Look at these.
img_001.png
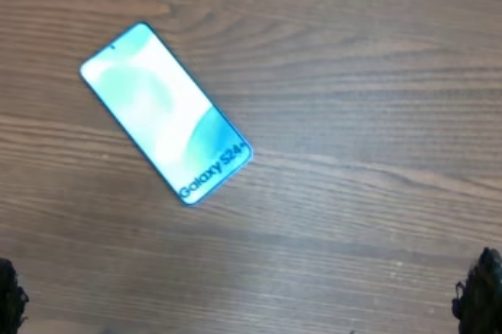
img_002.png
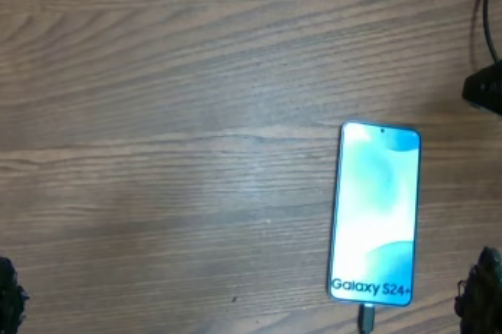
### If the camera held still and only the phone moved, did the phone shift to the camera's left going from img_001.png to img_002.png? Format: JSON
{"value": "no"}

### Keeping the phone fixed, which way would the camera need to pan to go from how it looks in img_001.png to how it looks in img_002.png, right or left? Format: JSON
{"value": "left"}

